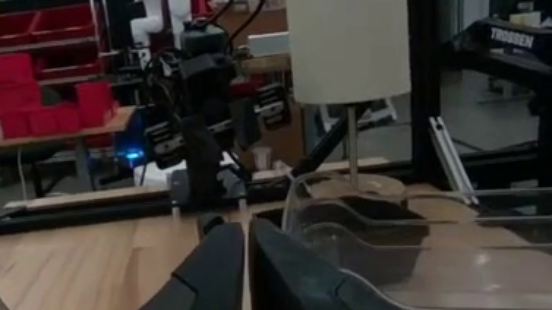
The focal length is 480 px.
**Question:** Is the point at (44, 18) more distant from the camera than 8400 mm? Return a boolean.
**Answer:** false

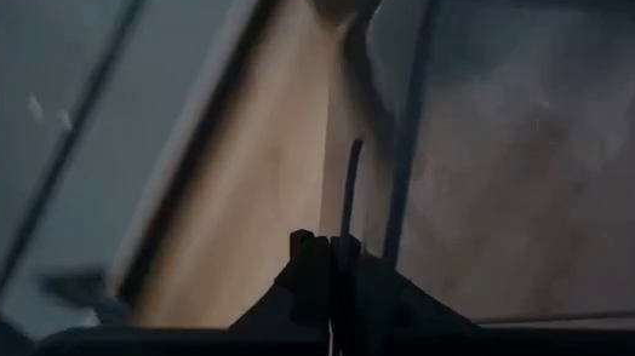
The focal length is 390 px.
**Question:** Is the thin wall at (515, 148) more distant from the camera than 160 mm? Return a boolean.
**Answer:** true

